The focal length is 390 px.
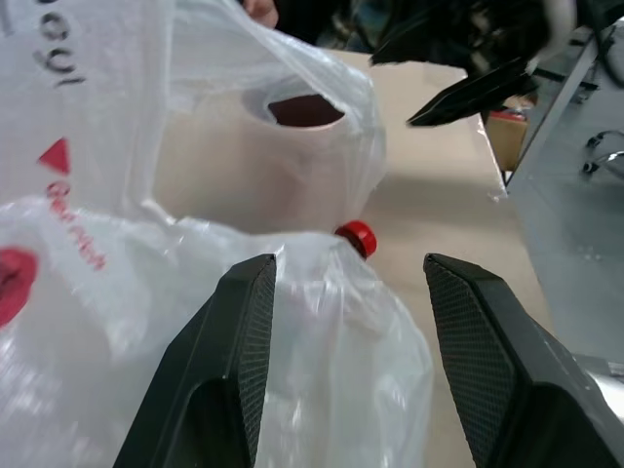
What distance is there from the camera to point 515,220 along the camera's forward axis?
0.32m

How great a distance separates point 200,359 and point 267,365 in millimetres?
27

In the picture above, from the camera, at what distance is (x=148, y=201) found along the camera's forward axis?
6.77 inches

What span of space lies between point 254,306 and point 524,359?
0.05 m

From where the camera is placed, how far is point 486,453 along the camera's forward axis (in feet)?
0.22

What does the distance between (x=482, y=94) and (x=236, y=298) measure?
21.2cm

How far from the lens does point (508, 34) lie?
0.21 metres

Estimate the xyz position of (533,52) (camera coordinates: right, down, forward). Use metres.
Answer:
(0.124, -0.103, 0.213)

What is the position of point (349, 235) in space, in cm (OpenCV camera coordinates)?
(2.1, 0.0, 21.4)

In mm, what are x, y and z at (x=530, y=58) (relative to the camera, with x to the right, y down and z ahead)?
(123, -100, 215)

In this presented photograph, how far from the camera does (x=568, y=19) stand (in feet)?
0.68

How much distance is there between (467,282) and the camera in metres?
0.08

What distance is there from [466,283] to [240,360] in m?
0.05

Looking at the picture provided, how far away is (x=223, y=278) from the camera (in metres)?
0.08

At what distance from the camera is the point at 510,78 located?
0.716 ft

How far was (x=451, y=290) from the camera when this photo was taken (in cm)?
8.4

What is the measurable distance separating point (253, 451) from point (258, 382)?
12 mm

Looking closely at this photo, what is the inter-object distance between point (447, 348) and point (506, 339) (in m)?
0.03
